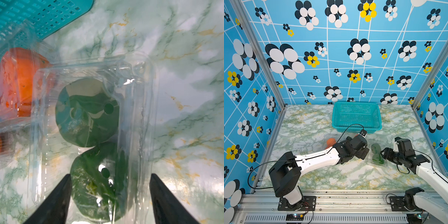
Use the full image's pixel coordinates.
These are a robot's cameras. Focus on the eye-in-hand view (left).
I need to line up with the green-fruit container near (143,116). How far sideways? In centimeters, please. right: 4.4 centimeters
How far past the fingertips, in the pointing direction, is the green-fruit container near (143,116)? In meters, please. about 0.073 meters
